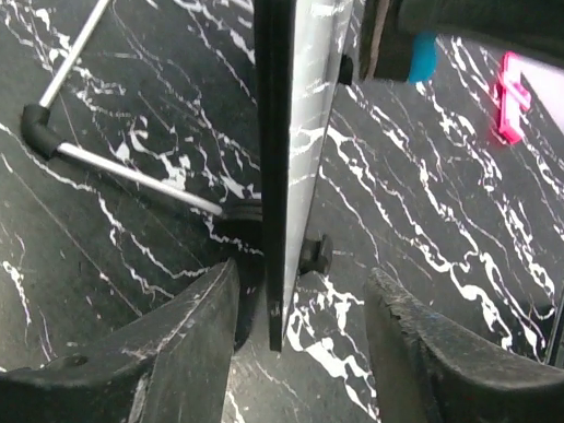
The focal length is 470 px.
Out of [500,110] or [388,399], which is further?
[500,110]

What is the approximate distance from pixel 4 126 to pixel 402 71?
0.175m

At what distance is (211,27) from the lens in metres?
0.311

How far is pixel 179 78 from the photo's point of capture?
0.283 meters

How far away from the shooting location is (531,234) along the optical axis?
18.46 inches

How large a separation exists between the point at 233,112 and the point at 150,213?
0.091 metres

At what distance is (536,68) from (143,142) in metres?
0.582

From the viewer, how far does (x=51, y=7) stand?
25.1 centimetres

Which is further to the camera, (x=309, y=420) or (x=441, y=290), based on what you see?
(x=441, y=290)

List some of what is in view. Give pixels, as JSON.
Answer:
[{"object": "board", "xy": [288, 118]}]

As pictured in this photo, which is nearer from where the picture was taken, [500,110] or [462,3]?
[462,3]

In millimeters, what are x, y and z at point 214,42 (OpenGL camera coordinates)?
(-43, 109, -309)

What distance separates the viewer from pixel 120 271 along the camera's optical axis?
222 mm

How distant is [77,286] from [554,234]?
1.595 ft

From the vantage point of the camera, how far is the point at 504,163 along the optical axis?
48.8 centimetres

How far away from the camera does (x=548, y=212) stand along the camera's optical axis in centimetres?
50.9

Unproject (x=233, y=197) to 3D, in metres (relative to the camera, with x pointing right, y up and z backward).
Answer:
(-0.027, 0.008, -0.273)

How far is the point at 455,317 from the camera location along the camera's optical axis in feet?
1.150
